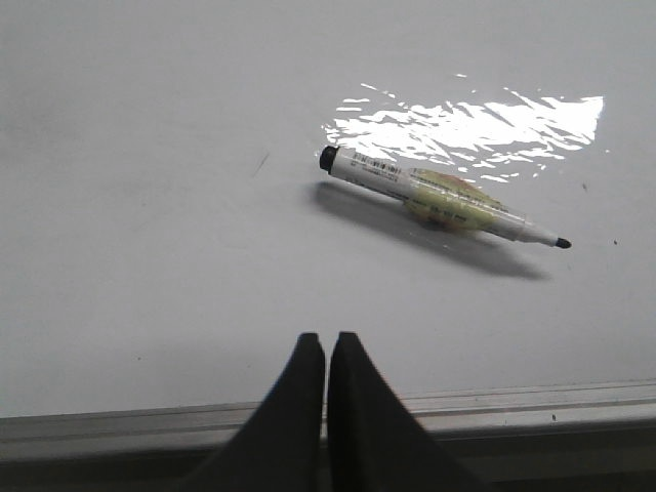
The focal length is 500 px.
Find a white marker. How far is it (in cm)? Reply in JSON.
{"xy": [441, 197], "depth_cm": 25.1}
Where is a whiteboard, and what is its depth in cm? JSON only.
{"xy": [154, 226], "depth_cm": 26.8}
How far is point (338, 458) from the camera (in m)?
0.091
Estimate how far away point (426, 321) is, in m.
0.255
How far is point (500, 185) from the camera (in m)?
0.282
